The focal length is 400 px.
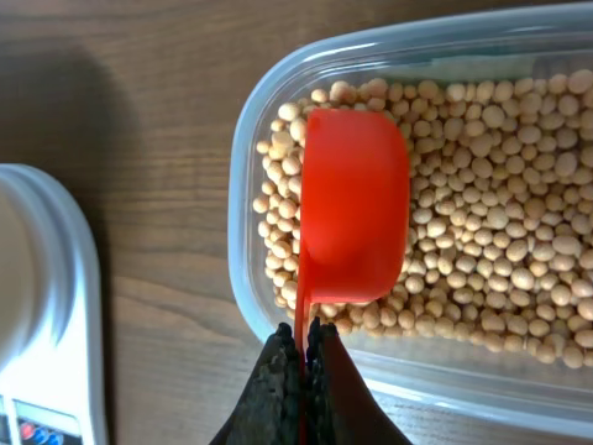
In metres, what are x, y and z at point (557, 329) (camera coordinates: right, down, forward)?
(0.087, 0.036, 0.134)

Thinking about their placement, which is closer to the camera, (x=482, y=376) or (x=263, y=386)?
(x=263, y=386)

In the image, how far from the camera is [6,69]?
0.294 meters

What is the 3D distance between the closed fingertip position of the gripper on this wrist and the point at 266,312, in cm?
5.3

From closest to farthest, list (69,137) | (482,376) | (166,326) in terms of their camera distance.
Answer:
(482,376) → (166,326) → (69,137)

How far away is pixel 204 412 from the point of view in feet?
0.792

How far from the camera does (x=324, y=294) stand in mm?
104

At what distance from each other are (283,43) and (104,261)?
179mm

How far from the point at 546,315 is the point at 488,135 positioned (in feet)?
0.211

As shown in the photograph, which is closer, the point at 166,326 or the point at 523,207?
the point at 523,207

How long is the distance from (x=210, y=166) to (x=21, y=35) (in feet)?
0.626

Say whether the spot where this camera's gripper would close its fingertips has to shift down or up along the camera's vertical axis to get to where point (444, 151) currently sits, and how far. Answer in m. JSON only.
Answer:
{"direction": "up", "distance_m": 0.060}

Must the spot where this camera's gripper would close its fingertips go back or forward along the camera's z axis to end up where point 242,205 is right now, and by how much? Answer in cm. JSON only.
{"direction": "forward", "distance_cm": 5.2}

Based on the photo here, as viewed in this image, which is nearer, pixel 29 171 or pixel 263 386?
pixel 263 386

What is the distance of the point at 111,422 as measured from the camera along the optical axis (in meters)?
0.269

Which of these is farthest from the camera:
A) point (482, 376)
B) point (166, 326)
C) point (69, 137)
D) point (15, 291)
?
point (69, 137)

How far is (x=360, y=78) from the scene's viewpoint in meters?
0.141

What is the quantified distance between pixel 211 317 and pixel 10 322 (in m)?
0.106

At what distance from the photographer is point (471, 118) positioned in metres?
0.140

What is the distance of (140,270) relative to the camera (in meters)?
0.255

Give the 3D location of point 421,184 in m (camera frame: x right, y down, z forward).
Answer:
(0.045, -0.014, 0.146)

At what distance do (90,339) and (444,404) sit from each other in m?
0.216

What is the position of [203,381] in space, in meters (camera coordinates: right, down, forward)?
(-0.056, 0.096, 0.241)

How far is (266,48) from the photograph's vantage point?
8.56 inches

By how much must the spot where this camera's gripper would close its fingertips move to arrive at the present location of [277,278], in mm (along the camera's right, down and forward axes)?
(-6, -13, 59)

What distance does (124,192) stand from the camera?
25.7 centimetres

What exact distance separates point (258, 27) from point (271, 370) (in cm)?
19.5
